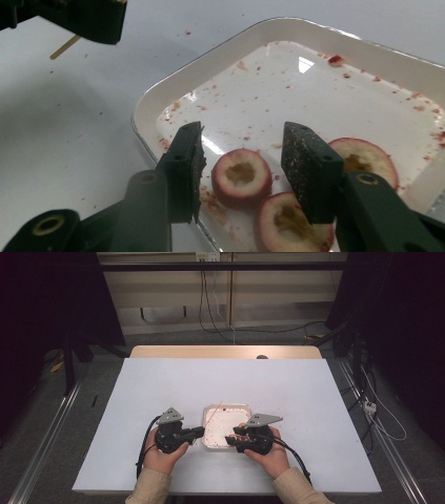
At what distance from the camera does the red fruit slice seen at x=241, y=175 appear?
1) 4 in
2) 7 in

1)

whether the spot at x=314, y=12 is farther from the viewer than the spot at x=339, y=209
1) Yes
2) No

1)

How far into the scene is the spot at x=434, y=120, counting from the camera?
1) 10 in
2) 5 in

2)

